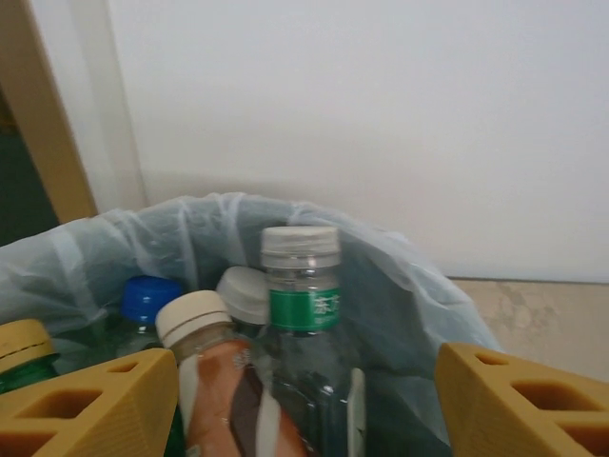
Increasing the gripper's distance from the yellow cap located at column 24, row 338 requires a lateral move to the right.
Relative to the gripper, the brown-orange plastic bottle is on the left.
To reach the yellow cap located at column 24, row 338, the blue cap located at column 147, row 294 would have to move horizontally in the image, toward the left.
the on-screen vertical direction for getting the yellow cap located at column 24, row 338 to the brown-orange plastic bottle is down
